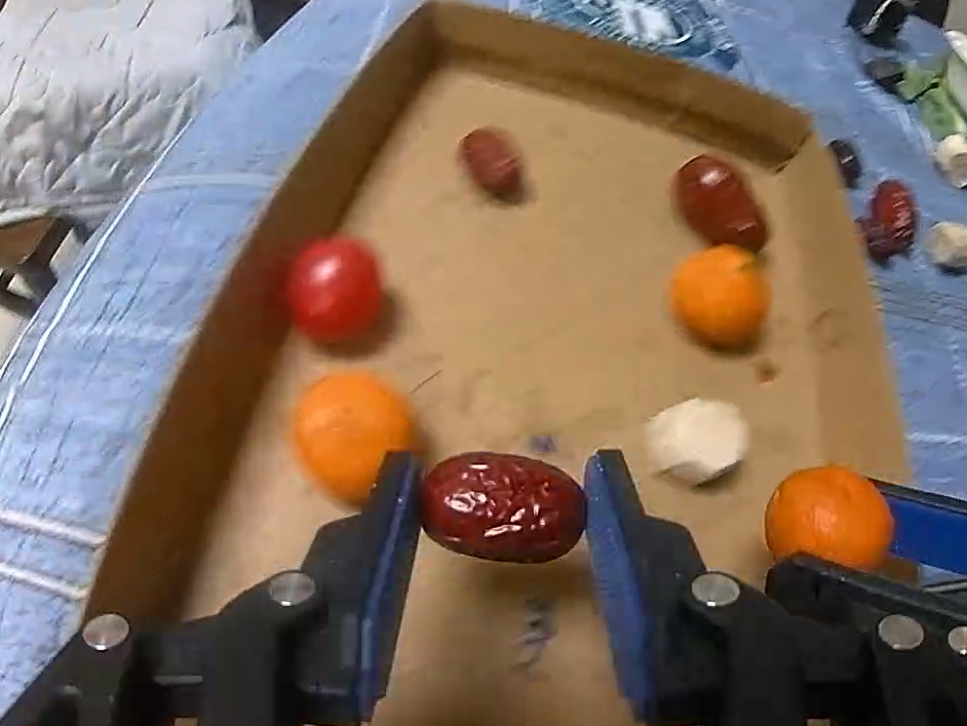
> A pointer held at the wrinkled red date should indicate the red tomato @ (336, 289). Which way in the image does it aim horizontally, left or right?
left
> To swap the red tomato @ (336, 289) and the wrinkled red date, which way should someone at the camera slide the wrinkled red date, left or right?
left
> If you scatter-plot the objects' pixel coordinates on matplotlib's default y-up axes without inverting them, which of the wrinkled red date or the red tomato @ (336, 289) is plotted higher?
the wrinkled red date
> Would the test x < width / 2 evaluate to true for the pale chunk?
no
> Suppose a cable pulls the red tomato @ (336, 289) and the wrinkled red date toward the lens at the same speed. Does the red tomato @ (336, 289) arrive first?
no
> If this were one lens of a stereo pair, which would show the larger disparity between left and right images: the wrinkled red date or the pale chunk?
the wrinkled red date
